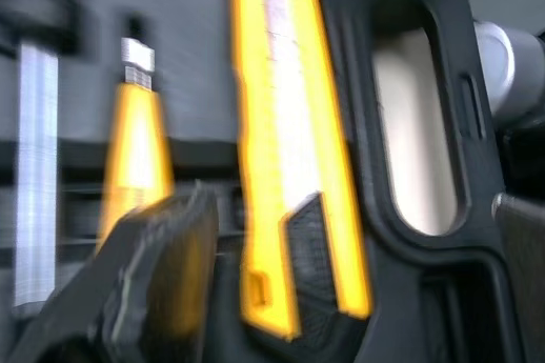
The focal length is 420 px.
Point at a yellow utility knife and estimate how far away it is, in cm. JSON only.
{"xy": [304, 274], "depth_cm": 12.9}
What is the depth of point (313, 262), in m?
0.130
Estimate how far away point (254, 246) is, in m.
0.127
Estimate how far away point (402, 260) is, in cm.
13.9
